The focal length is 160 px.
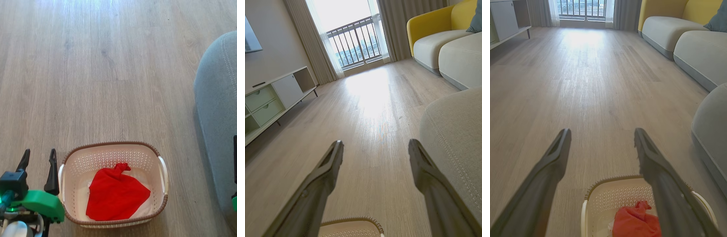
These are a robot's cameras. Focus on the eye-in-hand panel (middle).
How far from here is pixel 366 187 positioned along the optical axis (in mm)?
726

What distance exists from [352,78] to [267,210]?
2464mm

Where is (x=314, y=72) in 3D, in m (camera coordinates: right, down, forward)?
(-0.962, -0.915, 3.293)

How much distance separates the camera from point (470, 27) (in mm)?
1369

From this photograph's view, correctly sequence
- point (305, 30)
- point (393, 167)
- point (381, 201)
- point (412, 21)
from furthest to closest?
point (305, 30) > point (412, 21) > point (393, 167) > point (381, 201)

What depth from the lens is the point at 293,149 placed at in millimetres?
1292

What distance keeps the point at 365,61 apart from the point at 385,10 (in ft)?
3.111

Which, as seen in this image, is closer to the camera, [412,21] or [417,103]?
[417,103]

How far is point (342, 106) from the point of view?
180.9cm

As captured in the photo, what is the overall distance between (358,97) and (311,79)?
3.101 ft

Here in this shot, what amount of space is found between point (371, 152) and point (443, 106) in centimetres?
57.2

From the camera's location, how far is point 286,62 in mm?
2484

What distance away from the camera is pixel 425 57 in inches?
68.25

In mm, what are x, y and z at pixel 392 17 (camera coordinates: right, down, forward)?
(505, -1792, 2830)

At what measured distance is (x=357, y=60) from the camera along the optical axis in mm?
3323

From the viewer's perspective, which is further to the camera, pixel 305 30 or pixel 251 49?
pixel 305 30

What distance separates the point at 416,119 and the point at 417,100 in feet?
0.922

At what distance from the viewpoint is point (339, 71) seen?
3.307 metres

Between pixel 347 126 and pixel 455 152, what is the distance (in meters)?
1.077

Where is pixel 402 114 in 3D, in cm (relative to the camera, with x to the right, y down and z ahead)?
(29.1, -3.2, 118.5)

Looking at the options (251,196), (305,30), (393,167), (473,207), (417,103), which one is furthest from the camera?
(305,30)

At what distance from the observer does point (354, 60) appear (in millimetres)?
3324
